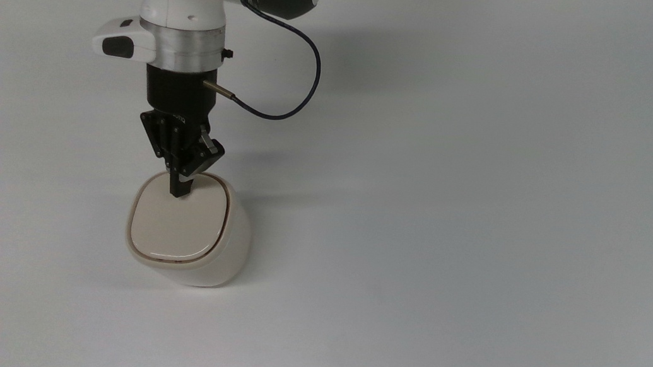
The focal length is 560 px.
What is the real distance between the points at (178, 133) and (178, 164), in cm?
4.9
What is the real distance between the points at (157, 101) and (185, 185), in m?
0.12
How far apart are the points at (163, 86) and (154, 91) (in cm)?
1.6
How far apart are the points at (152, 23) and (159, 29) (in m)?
0.009
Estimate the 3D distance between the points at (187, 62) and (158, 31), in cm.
4.1
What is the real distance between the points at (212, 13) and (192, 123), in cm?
13.0
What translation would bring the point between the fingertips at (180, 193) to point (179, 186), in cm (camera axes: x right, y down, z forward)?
0.6, -1.0, -1.7
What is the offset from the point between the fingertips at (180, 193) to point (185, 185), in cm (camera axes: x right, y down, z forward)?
1.3, -1.1, -1.7
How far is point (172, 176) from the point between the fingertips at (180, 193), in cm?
3.1
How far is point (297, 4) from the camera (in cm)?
65.2
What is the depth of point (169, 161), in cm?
69.0
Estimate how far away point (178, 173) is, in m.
0.69
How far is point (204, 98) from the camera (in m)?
0.64
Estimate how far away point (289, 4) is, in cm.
64.5
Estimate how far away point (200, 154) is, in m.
0.64
